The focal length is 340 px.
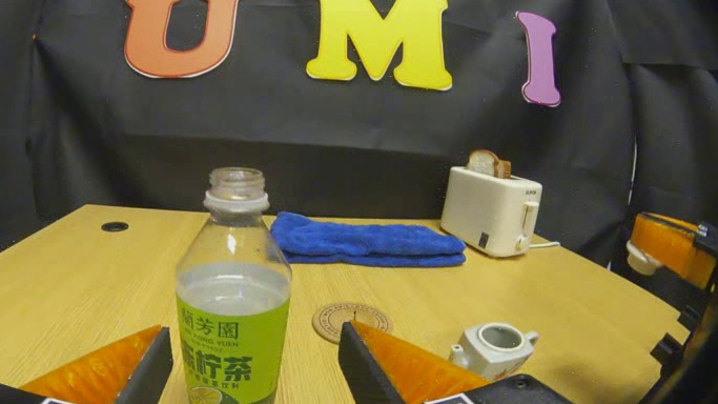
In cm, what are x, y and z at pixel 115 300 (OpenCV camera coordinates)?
(-26.9, 13.5, 29.5)

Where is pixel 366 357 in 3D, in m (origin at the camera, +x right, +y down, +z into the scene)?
(0.007, 0.069, 0.122)

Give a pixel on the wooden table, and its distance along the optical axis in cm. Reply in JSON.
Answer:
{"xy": [52, 304], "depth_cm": 24.0}

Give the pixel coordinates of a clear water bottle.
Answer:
(233, 315)

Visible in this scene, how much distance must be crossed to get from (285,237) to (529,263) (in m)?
0.507

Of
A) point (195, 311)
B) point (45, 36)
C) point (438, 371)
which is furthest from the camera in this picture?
point (45, 36)

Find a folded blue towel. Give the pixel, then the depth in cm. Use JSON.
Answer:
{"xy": [367, 241], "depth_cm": 54.3}

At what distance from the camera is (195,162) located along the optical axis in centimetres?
69.0

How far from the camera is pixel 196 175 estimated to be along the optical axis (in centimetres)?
69.8

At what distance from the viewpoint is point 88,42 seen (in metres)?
0.544

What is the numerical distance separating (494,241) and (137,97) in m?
0.866

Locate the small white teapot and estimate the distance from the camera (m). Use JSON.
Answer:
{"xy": [493, 347], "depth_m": 0.236}

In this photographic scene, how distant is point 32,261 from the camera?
0.998 ft

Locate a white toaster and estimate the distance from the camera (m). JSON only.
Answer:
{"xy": [491, 210], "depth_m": 0.666}

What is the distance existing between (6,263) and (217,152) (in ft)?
1.706

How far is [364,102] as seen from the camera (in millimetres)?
778

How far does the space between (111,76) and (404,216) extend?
0.832 meters

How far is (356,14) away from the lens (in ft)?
2.417

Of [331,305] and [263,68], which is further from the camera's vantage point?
[263,68]

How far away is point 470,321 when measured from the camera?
399 millimetres

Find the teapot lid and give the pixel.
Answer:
[638, 261]

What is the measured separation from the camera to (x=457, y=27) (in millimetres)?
825

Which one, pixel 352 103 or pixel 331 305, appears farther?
pixel 352 103
